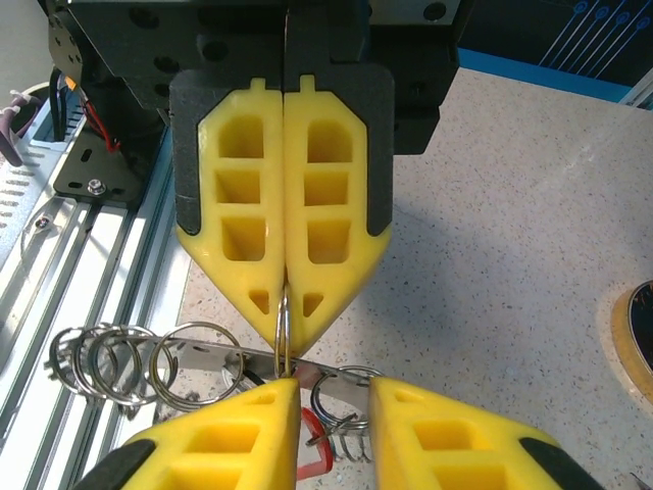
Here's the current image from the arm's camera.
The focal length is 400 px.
Between the point at (122, 425) and the point at (181, 457), which is at greater depth?
A: the point at (181, 457) B: the point at (122, 425)
=> B
How far away from the viewer does the point at (348, 454) sit?
A: 19.9 inches B: 11.1 inches C: 6.2 inches
=> B
What's the distance from my viewpoint to the point at (221, 386)?
A: 11.3 inches B: 24.5 inches
=> A
